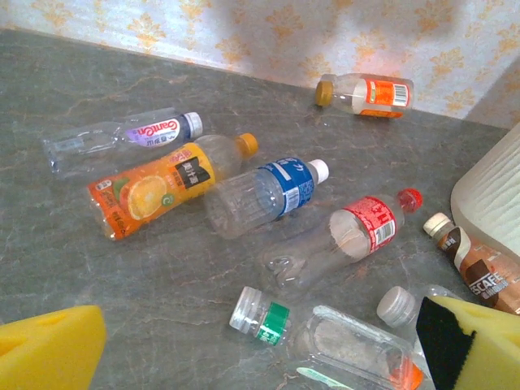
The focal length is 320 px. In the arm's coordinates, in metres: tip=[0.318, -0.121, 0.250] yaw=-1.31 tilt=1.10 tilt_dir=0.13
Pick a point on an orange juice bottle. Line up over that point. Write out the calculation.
Orange juice bottle: pixel (131, 198)
Where the gripper would land: (196, 388)
Error right in the image ≈ -0.084 m
Error up in the image ≈ 0.153 m
Image right, in the arm's axes = (cos(yaw), sin(yaw)) = (cos(-1.31), sin(-1.31)) = (0.258, -0.966)
Image up, in the arm's axes = (-sin(yaw), cos(yaw)) = (0.966, 0.258)
Move = error right · image right + error up · image up = -0.084 · (0.258, -0.966) + 0.153 · (0.966, 0.258) = (0.126, 0.121) m
New position = tip + move = (0.318, -0.121) + (0.126, 0.121) = (0.444, 0.000) m
Distance to move = √(0.126² + 0.121²) = 0.175 m
Lined up before the move (within 0.02 m)? 0.175 ≥ 0.02, so no
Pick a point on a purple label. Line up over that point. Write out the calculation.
Purple label: pixel (156, 134)
Where the gripper would land: (196, 388)
Error right in the image ≈ -0.078 m
Error up in the image ≈ 0.253 m
Image right, in the arm's axes = (cos(yaw), sin(yaw)) = (cos(-1.31), sin(-1.31)) = (0.258, -0.966)
Image up, in the arm's axes = (-sin(yaw), cos(yaw)) = (0.966, 0.258)
Move = error right · image right + error up · image up = -0.078 · (0.258, -0.966) + 0.253 · (0.966, 0.258) = (0.224, 0.141) m
New position = tip + move = (0.318, -0.121) + (0.224, 0.141) = (0.542, 0.020) m
Distance to move = √(0.224² + 0.141²) = 0.265 m
Lined up before the move (within 0.02 m)? 0.265 ≥ 0.02, so no
